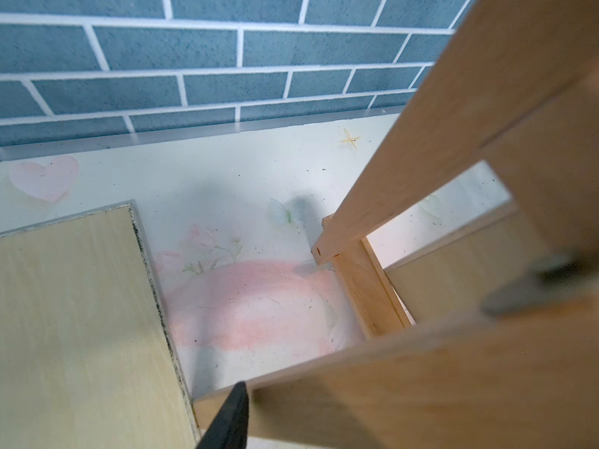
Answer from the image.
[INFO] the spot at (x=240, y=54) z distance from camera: 10.6 in
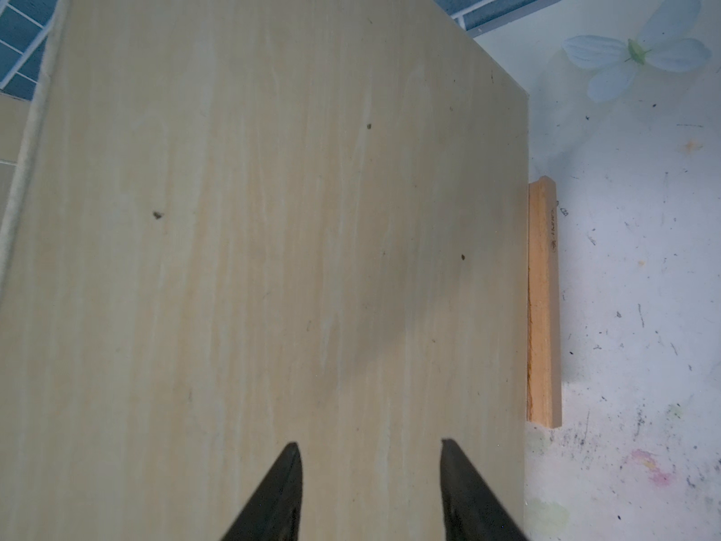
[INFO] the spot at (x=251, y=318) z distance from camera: 5.0 in
